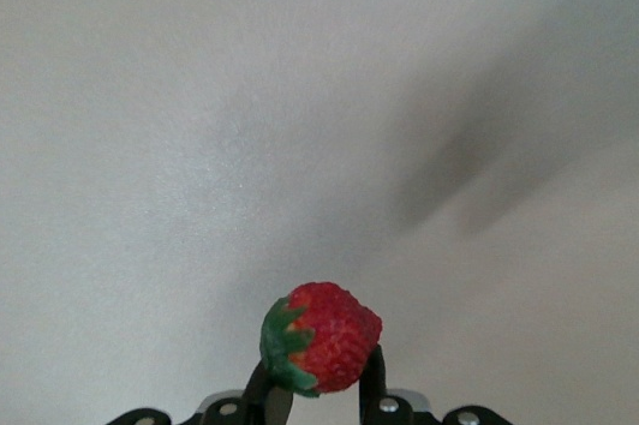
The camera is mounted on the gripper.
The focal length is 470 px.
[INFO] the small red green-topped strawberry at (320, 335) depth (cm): 12.5
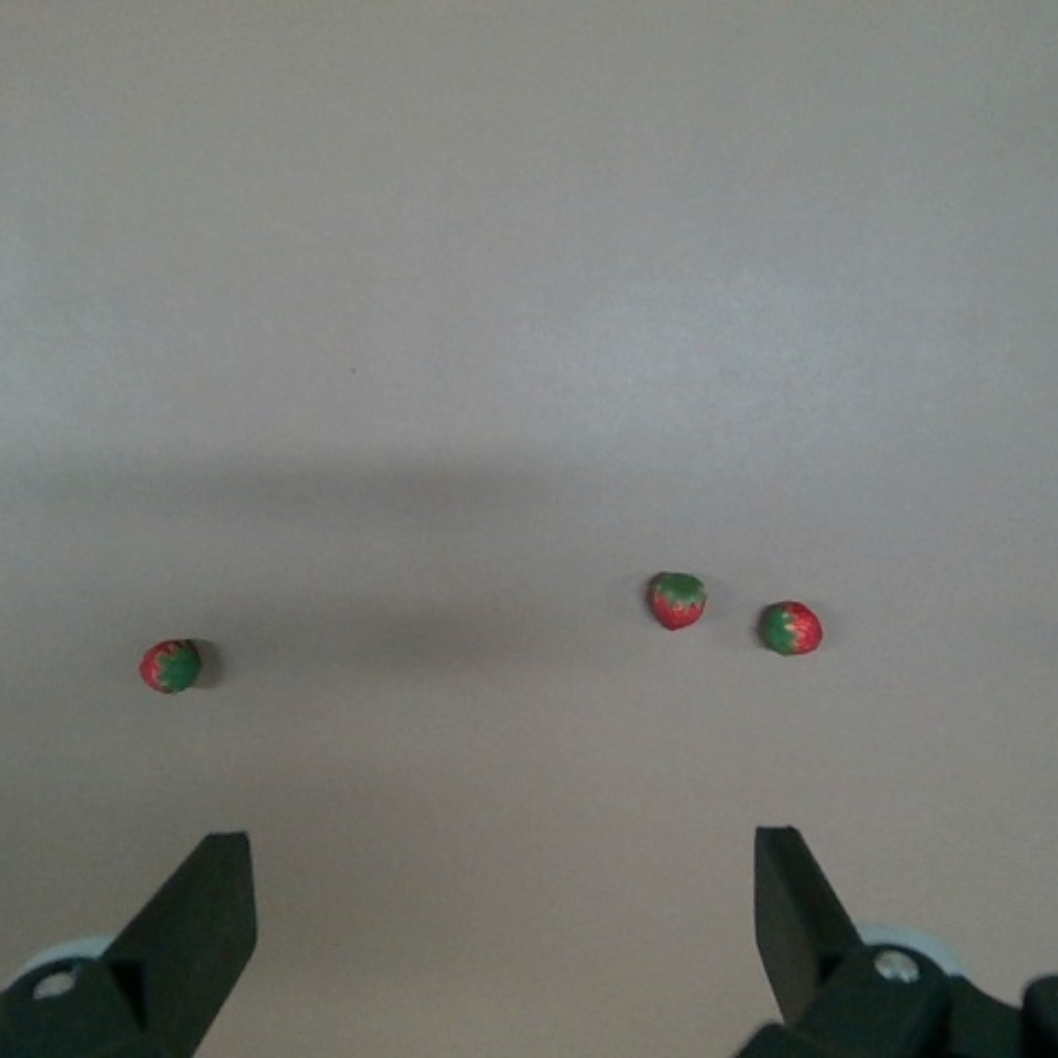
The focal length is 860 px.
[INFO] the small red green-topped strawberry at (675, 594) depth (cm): 50.6
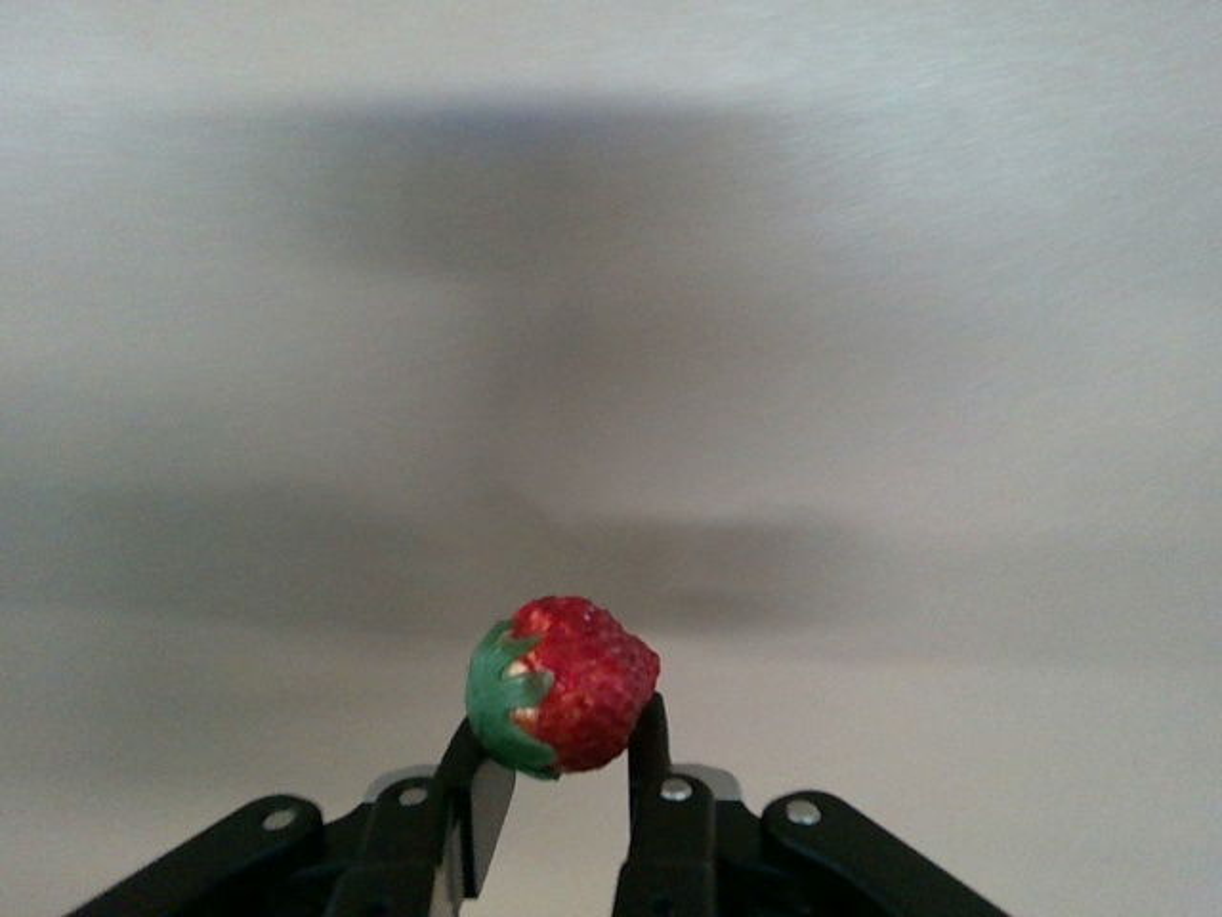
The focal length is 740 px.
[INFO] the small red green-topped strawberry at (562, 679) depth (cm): 12.2
